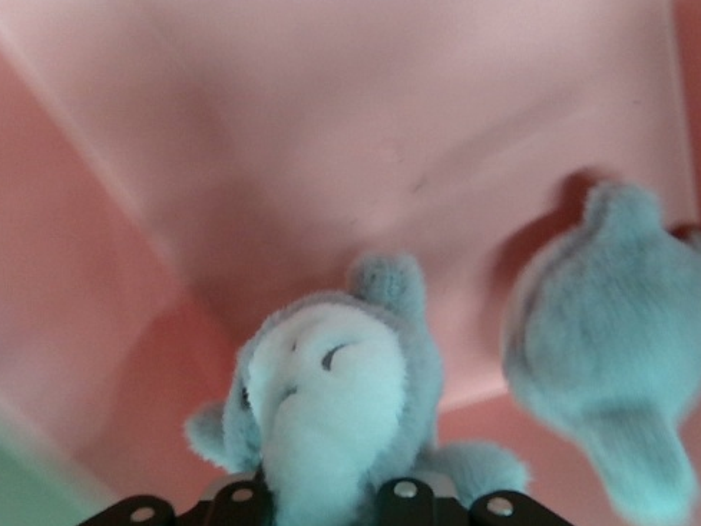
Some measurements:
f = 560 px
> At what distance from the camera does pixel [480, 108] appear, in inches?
8.2 in
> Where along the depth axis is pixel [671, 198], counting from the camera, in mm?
229 mm
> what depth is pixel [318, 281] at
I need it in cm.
25.6 cm
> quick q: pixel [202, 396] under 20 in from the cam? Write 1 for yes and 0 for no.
1
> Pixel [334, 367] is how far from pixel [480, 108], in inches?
5.0 in
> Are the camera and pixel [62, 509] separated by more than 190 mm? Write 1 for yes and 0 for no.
1
